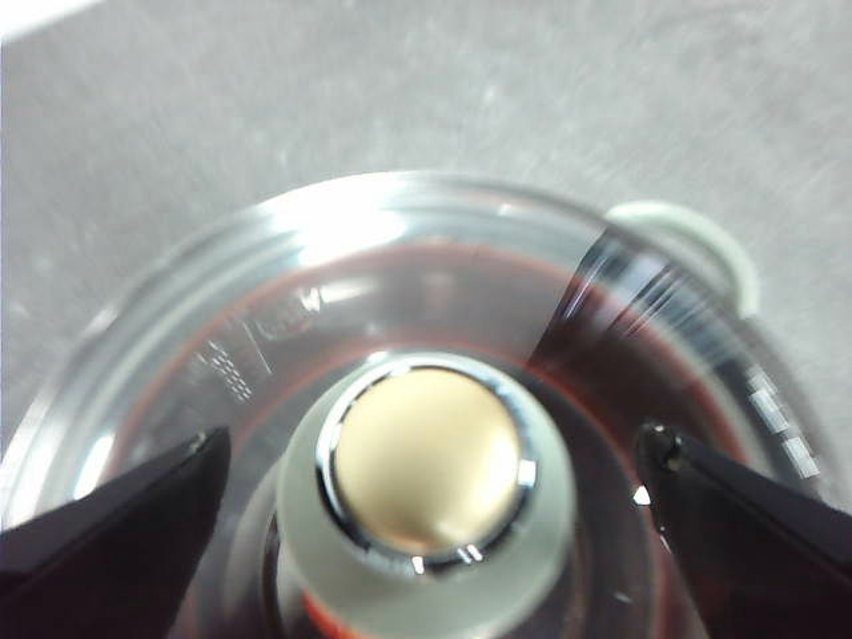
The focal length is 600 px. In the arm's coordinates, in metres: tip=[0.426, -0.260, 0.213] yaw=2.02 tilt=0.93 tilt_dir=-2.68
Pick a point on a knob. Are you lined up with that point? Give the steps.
Knob: at (426, 461)
Going straight down, the gripper lands at: (435, 442)
Gap right in the image: about -0.002 m
Gap up in the image: about -0.006 m
Image right, in the arm's axes = (cos(yaw), sin(yaw)) = (cos(2.02), sin(2.02)) = (-0.434, 0.901)
Image up, in the arm's axes = (-sin(yaw), cos(yaw)) = (-0.901, -0.434)
Move = gap right * image right + gap up * image up = -0.002 * (-0.434, 0.901) + (-0.006) * (-0.901, -0.434) = (0.006, 0.001) m
Target = tip + move = (0.426, -0.260) + (0.006, 0.001) = (0.432, -0.259) m
Length of the move = sqrt(0.006^2 + 0.001^2) = 0.006 m
Lined up (within 0.02 m)? 0.006 < 0.02, so yes
